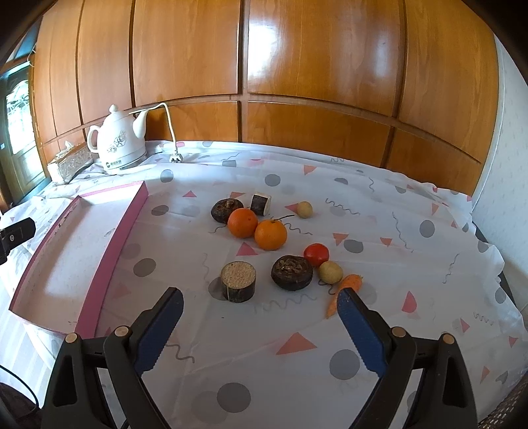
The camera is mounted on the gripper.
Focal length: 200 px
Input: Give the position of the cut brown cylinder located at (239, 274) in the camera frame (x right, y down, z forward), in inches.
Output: (-0.8, 1.7, 7.5)
